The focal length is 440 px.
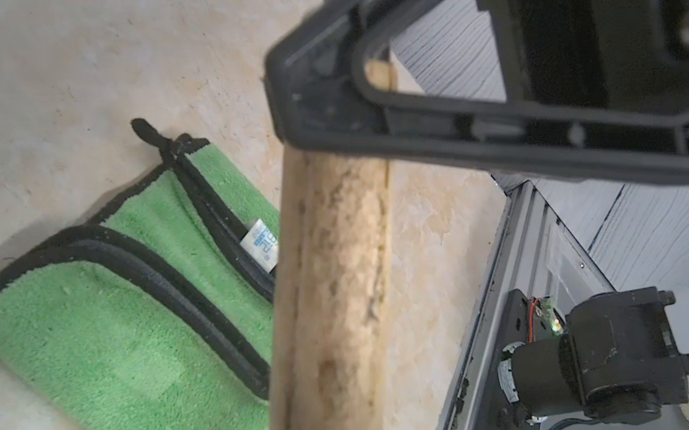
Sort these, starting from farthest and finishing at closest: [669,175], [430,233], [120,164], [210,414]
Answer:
[430,233]
[120,164]
[210,414]
[669,175]

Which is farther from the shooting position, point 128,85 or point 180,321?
point 128,85

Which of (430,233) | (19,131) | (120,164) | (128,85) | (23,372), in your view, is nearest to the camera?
(23,372)

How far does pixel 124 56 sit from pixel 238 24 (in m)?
0.118

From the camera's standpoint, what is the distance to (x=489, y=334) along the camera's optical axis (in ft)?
1.419

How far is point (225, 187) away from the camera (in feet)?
0.907

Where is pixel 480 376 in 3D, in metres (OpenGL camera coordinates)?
(0.125, -0.139, -0.403)

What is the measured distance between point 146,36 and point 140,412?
0.245m

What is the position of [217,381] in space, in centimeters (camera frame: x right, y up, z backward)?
(-6.5, -8.0, -22.4)

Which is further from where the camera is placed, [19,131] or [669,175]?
[19,131]

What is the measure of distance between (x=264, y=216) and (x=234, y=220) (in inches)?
1.11

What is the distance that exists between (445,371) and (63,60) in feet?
1.190

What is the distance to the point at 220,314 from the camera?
0.228 metres

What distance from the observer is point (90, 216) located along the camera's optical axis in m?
0.239

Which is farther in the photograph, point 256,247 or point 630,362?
point 630,362

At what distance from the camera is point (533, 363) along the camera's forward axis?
39.0 centimetres

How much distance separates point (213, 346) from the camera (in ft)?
0.730

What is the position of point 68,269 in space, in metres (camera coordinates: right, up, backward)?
(-0.128, -0.024, -0.202)

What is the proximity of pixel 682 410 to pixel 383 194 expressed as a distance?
0.798 meters

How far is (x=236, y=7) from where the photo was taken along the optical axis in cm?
39.4

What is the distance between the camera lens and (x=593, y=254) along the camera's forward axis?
66.1cm

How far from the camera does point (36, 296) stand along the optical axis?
0.192 metres

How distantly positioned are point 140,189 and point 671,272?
2.297 feet
